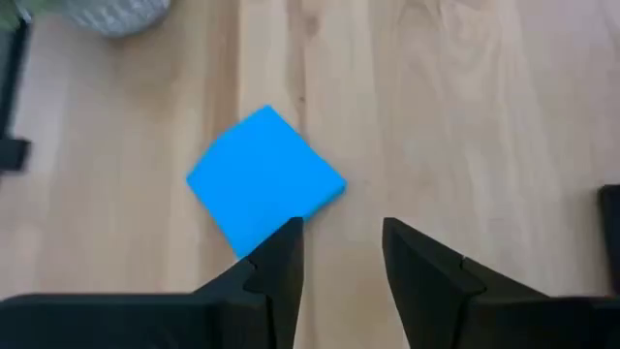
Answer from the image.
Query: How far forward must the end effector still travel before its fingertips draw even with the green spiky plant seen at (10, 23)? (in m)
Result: 0.193
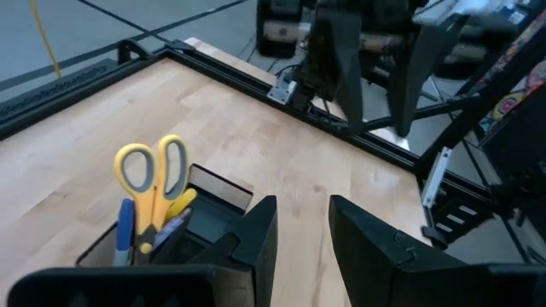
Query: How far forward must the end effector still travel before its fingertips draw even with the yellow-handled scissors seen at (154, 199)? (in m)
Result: 0.144
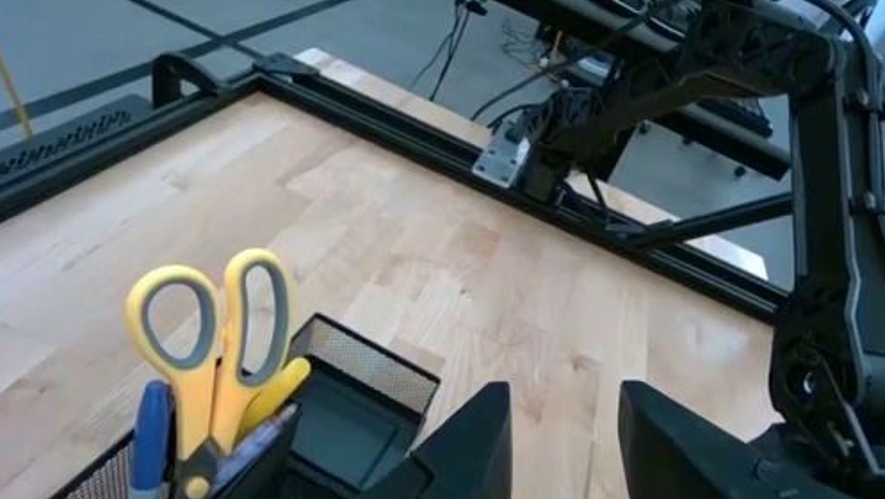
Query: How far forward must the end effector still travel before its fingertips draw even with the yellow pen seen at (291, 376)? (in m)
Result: 0.153
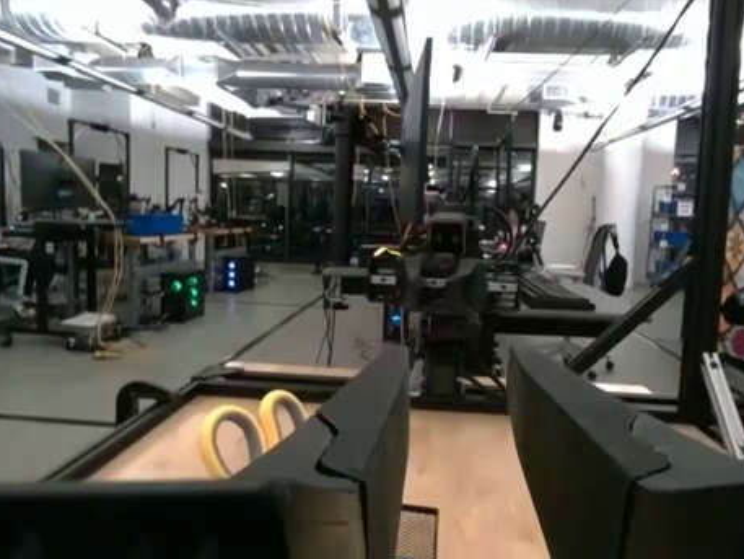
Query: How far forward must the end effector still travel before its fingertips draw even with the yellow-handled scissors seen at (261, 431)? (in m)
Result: 0.159
